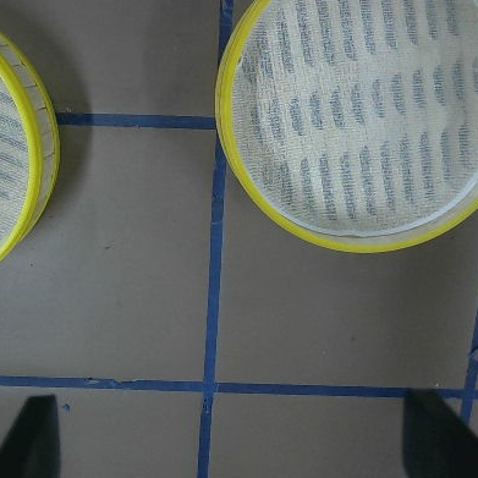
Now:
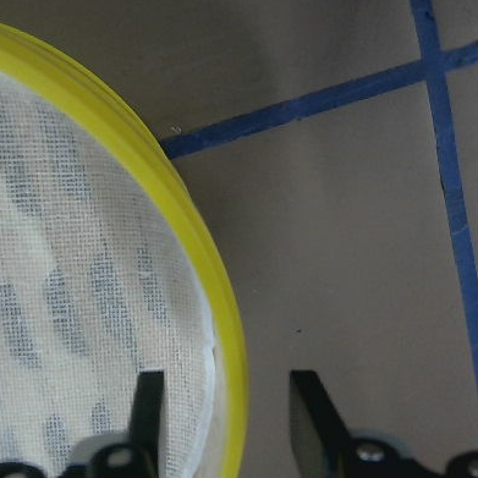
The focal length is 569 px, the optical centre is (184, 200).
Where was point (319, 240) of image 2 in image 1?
[131, 198]
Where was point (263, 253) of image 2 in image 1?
[97, 194]
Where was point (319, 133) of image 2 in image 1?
[146, 138]
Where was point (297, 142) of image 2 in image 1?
[132, 139]
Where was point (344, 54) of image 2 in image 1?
[170, 99]
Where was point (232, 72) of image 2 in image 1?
[106, 89]
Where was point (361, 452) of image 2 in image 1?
on the gripper
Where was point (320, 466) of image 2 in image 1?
on the gripper
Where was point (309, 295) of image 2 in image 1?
[118, 228]
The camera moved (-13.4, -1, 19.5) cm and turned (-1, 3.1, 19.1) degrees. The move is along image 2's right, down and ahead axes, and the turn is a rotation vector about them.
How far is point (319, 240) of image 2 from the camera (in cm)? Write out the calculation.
Match in image 1: (131, 198)
Lens distortion: small
Without the rotation = (131, 198) rotated by (1, -3.1, -19.1) degrees = (101, 211)
Shift in x = 101 - 319 = -218 px
Pixels from centre = 101 - 184 = -83 px
Depth = (focal length · move right - pixels from centre · move ahead) / shift = (569 · (-13.4) - (-83) · 19.5) / (-218) = (-7624.6 - (-1618.5)) / (-218) = -6006.1 / (-218) = 27.6 cm
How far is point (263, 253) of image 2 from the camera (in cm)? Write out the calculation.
Match in image 1: (97, 194)
Lens distortion: small
Without the rotation = (97, 194) rotated by (1, -3.1, -19.1) degrees = (67, 218)
Shift in x = 67 - 263 = -196 px
Pixels from centre = 67 - 184 = -117 px
Depth = (focal length · move right - pixels from centre · move ahead) / shift = (569 · (-13.4) - (-117) · 19.5) / (-196) = (-7624.6 - (-2281.5)) / (-196) = -5343.1 / (-196) = 27.3 cm
